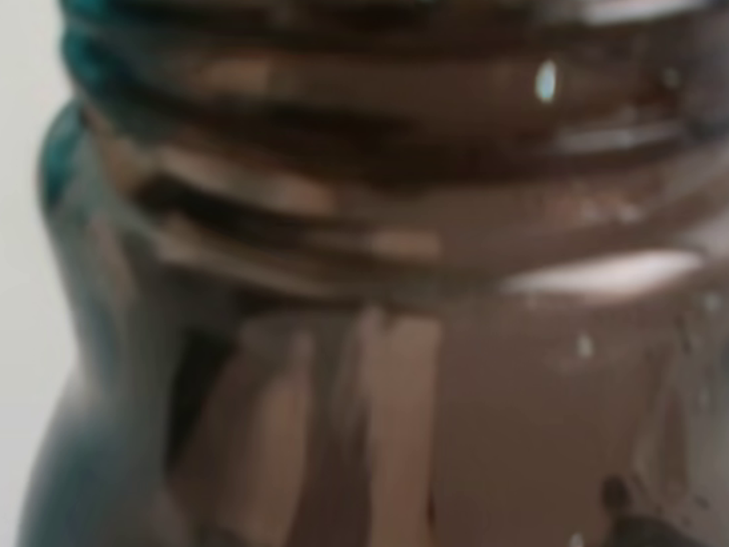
0.11 metres: is the spot at pixel (20, 298) farther than that from the camera?
Answer: yes
Tell me the distance between the spot at pixel (20, 362) and the spot at pixel (20, 298). Round it. Tell me briefly.
Answer: Somewhere around 0.02 metres.
Using depth, how far is the spot at pixel (28, 358) from the spot at pixel (28, 234)? Round it. Tell me briefly.
Answer: Around 0.04 metres, point to point.
Give the depth of the spot at pixel (28, 358) relative to the camera. Round it. Tell me briefly.
Answer: 0.24 metres from the camera.
How far is the spot at pixel (20, 362) from me, looking through this camera? Round it. Tell me briefly.
Answer: Maybe 0.24 metres.
How far into the scene is the spot at pixel (28, 234), counting from the camera? Round it. Tell me briefly.
Answer: 0.24 metres from the camera.
depth of the spot at pixel (17, 228)
Round it. Answer in a sentence.
Answer: I'd say 0.23 metres.
